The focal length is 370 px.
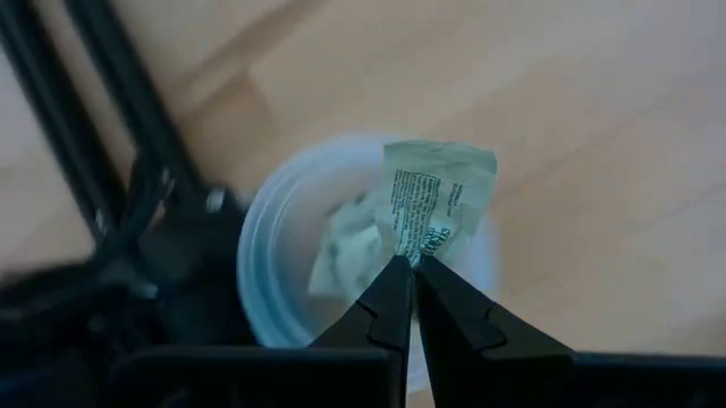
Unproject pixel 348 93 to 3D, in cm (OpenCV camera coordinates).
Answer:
(-1.0, -6.4, 20.6)

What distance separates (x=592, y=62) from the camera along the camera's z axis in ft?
0.609

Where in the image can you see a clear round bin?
(270, 244)

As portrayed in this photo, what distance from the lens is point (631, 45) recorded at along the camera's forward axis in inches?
7.20

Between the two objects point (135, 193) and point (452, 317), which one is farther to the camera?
point (135, 193)

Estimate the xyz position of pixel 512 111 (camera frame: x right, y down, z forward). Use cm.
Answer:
(7.6, -5.0, 19.1)

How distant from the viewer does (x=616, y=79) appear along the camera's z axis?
0.183 metres

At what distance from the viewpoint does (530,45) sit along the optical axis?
0.627ft

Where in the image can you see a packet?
[435, 202]

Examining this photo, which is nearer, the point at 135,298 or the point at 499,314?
the point at 499,314

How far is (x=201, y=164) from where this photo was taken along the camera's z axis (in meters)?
0.216

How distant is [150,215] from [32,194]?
11.3 cm

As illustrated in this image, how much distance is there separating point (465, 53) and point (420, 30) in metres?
0.028

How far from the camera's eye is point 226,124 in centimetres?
21.7

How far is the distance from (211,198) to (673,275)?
23.2 centimetres

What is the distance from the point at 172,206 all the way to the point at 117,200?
47mm

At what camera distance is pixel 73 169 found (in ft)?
0.701

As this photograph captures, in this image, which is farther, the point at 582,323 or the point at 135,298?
the point at 582,323

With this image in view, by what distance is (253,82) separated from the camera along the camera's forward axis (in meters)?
0.215
